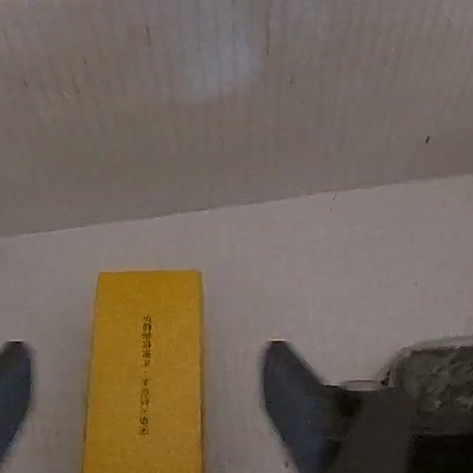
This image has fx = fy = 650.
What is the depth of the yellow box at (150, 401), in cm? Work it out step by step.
Actual size ≈ 3.1 cm
Endpoints: (85, 403), (204, 401)
Size in pixels = √((204 - 85)² + (403 - 401)²) = 119 px
Depth = focal length · actual size / size in pixels = 650 · 3.1 / 119 = 16.9 cm
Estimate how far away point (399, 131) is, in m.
0.197
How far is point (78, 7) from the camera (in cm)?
14.7
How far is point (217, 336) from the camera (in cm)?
20.9
